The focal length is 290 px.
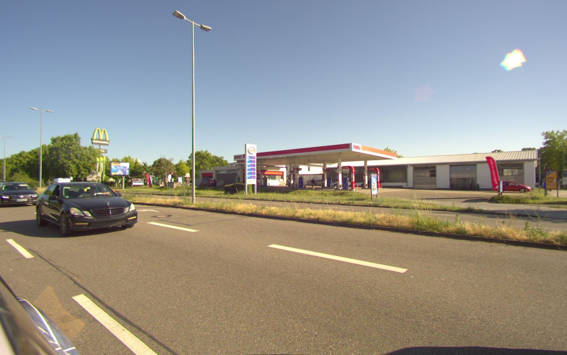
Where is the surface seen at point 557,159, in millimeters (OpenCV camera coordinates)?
(67436, -3908, 71227)

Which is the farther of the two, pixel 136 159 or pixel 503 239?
pixel 136 159

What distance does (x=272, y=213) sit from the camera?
1191 cm

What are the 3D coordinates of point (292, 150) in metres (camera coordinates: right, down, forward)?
(1.96, -3.73, 43.72)

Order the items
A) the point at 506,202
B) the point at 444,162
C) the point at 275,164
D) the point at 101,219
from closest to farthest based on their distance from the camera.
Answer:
the point at 101,219, the point at 506,202, the point at 444,162, the point at 275,164

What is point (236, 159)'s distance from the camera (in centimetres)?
5211

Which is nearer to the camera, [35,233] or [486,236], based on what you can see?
[486,236]

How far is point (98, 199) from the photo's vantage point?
360 inches

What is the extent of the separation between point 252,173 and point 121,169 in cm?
3695

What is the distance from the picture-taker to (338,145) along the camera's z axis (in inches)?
1519

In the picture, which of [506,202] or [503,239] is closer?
[503,239]

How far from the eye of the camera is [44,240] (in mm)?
7593

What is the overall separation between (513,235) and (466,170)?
4987 centimetres

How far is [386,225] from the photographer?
8.78 metres

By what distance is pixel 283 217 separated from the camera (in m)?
11.2

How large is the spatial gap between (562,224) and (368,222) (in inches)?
359

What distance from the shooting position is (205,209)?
14.6 metres

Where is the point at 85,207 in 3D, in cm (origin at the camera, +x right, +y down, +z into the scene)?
(-560, 87, 854)

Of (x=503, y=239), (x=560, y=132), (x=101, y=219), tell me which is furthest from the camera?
(x=560, y=132)

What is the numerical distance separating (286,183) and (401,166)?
27561 millimetres

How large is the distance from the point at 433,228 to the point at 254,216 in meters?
6.68

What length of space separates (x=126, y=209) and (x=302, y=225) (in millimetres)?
5670

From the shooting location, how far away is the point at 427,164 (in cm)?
5258
